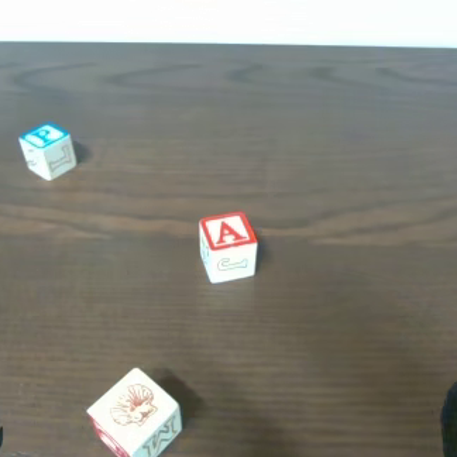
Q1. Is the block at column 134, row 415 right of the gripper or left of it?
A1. left

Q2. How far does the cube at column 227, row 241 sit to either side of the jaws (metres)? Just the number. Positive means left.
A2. -0.008

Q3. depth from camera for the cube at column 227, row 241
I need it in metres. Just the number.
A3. 0.279

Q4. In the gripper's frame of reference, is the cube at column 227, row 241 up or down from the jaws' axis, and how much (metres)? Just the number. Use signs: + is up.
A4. -0.039

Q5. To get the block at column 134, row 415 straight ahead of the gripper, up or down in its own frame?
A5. down

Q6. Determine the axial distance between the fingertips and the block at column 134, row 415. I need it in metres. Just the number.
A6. 0.082

